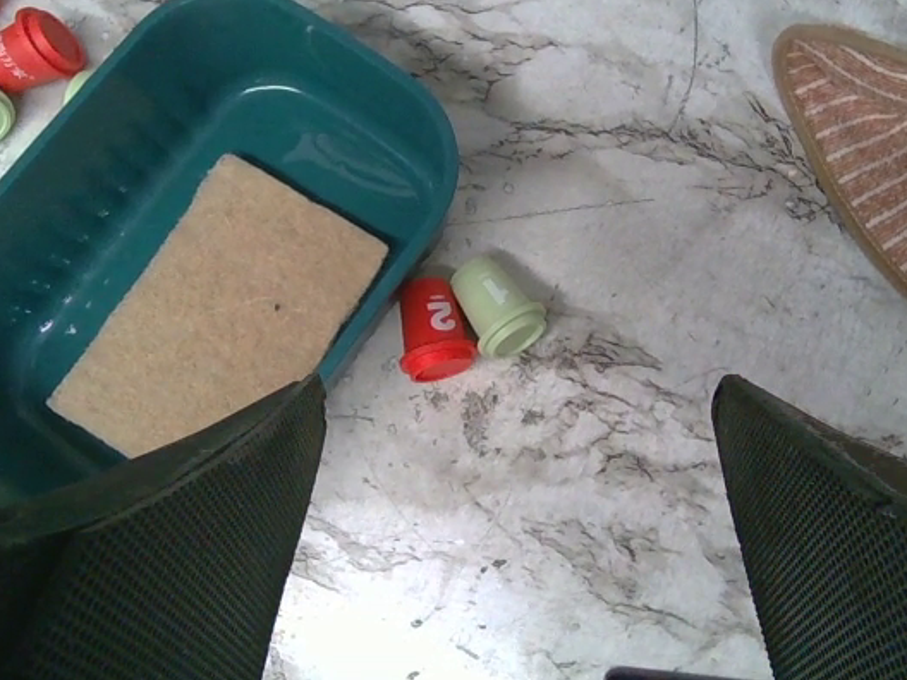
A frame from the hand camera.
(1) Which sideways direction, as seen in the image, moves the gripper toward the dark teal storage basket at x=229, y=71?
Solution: Left
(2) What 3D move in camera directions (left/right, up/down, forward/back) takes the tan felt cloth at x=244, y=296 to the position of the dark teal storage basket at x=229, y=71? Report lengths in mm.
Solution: Left by 14 mm; up by 115 mm; forward by 12 mm
